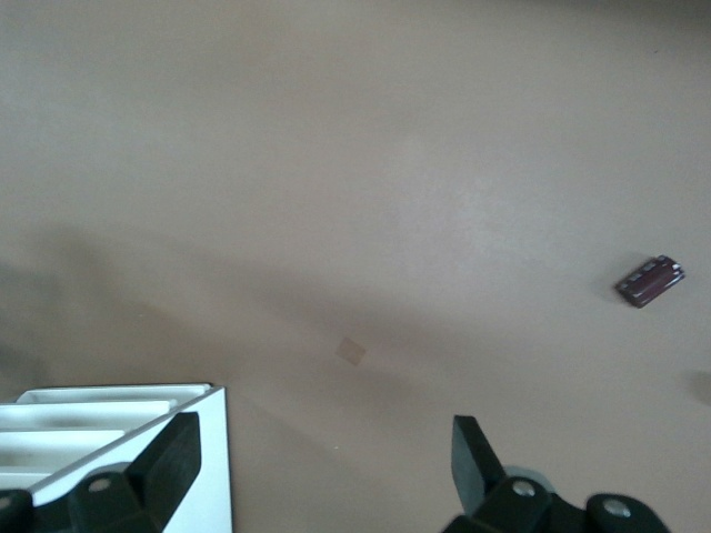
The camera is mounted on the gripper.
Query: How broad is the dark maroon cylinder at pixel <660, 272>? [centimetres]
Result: 3.1
